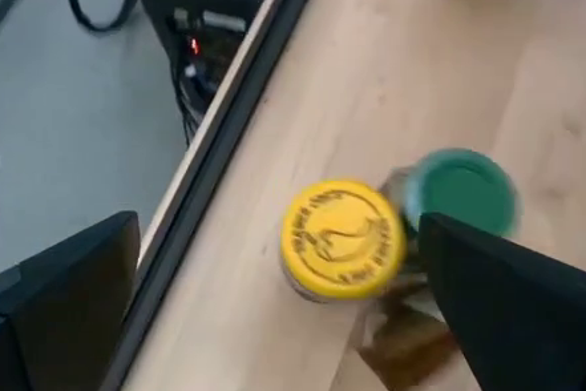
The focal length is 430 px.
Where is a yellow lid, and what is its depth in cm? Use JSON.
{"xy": [342, 228], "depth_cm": 16.6}
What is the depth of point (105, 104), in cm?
123.4
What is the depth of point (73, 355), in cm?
7.2
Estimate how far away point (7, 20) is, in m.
1.38
